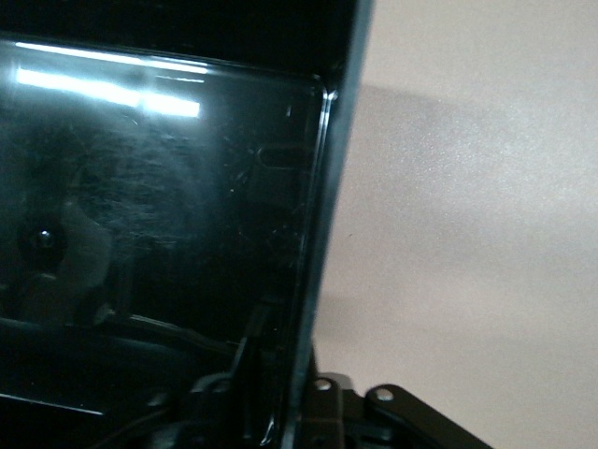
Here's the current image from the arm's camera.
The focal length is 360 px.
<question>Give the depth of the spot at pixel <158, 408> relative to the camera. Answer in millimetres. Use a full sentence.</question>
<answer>The photo places the spot at pixel <158, 408> at a depth of 106 millimeters.</answer>
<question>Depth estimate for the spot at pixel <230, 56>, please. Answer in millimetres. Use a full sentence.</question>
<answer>The range from the camera to the spot at pixel <230, 56> is 173 millimeters.</answer>
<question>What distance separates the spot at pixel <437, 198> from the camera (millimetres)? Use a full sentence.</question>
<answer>Looking through the camera, the spot at pixel <437, 198> is about 188 millimeters away.</answer>
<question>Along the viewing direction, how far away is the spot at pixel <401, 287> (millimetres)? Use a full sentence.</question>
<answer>The camera is separated from the spot at pixel <401, 287> by 197 millimeters.</answer>
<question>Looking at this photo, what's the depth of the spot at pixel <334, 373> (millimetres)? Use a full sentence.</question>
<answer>The depth of the spot at pixel <334, 373> is 207 millimeters.</answer>
